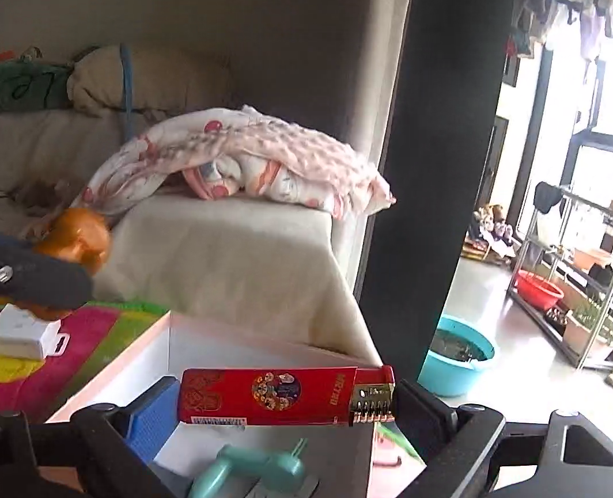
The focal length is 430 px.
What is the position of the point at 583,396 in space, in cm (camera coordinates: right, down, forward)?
(121.1, 60.7, 149.5)

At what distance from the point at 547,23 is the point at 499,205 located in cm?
192.3

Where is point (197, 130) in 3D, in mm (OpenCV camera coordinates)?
(-156, -173, 594)

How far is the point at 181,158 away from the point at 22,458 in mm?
462

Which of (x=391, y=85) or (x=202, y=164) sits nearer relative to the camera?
(x=202, y=164)

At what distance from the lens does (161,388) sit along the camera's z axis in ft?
0.380

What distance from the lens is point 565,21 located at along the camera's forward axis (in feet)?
4.992

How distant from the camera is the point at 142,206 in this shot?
19.12 inches

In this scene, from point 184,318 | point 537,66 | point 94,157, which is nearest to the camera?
point 184,318

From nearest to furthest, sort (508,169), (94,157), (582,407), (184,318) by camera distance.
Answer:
1. (184,318)
2. (94,157)
3. (582,407)
4. (508,169)

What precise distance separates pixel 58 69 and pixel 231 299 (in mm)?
988

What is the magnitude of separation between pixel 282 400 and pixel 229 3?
1.312 meters

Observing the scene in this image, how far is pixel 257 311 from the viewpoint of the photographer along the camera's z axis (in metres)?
0.498

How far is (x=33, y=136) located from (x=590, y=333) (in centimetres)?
236.7

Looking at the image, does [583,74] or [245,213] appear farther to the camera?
[583,74]

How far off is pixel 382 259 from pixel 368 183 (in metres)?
0.426

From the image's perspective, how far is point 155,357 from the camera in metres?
0.355

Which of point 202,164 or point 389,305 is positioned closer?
point 202,164

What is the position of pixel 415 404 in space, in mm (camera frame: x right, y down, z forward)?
(31, 43, 112)

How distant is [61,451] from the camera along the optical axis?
7.2 centimetres

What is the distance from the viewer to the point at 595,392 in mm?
1528

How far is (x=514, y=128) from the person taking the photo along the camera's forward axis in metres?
3.362

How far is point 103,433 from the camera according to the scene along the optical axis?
0.075m
